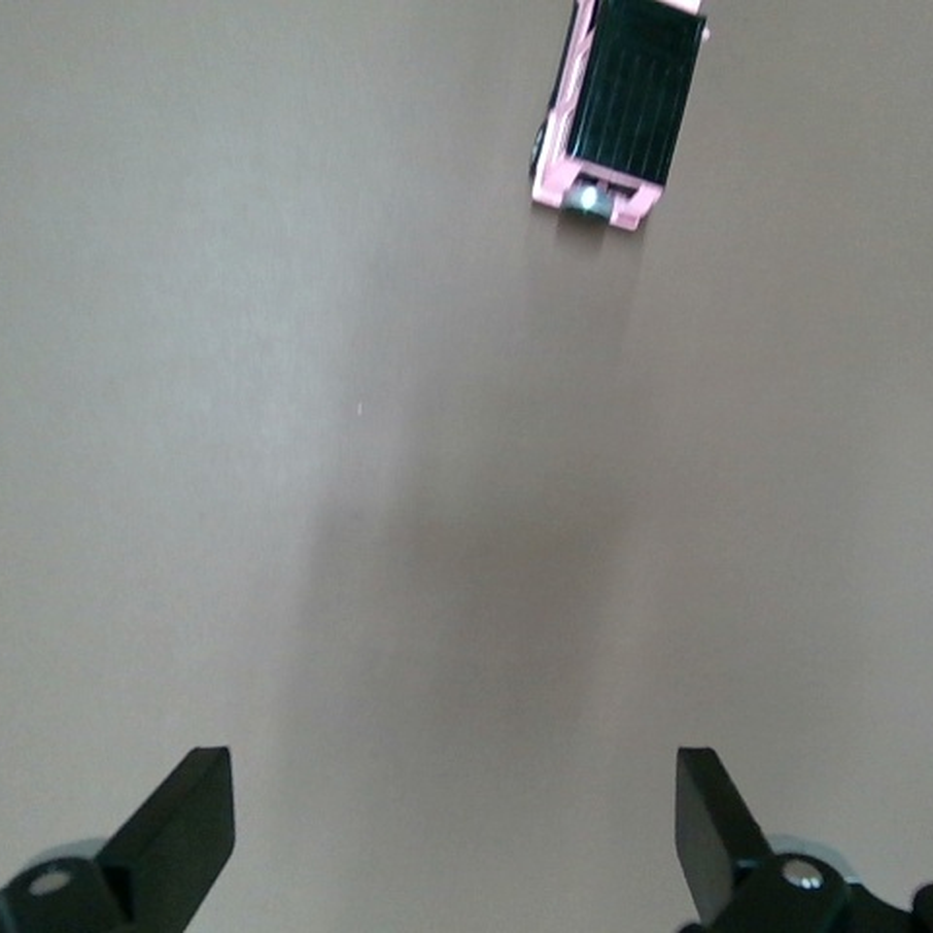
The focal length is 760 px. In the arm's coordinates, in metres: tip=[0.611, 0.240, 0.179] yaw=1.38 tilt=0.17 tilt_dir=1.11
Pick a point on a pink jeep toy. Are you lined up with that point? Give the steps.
Pink jeep toy: pixel (603, 146)
Spot straight below the gripper: (417, 568)
Offset right in the image ≈ 0.068 m
Offset up in the image ≈ 0.163 m
Image right, in the arm's axes = (cos(yaw), sin(yaw)) = (cos(1.38), sin(1.38)) = (0.190, 0.982)
Image up, in the arm's axes = (-sin(yaw), cos(yaw)) = (-0.982, 0.190)
Move = offset right · image right + offset up · image up = 0.068 · (0.190, 0.982) + 0.163 · (-0.982, 0.190) = (-0.147, 0.098) m
Target = tip + move = (0.611, 0.240) + (-0.147, 0.098) = (0.464, 0.338) m
Distance to move = √((-0.147)² + 0.098²) = 0.177 m
Lined up (within 0.02 m)? 0.177 ≥ 0.02, so no
